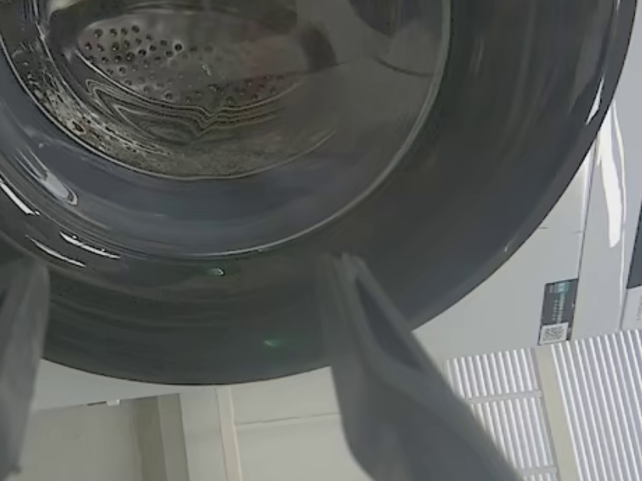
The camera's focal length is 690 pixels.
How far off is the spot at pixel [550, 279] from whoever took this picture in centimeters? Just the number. 55.2
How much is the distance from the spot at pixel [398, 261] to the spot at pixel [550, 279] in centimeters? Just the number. 13.6
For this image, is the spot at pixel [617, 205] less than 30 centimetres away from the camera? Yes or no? No.
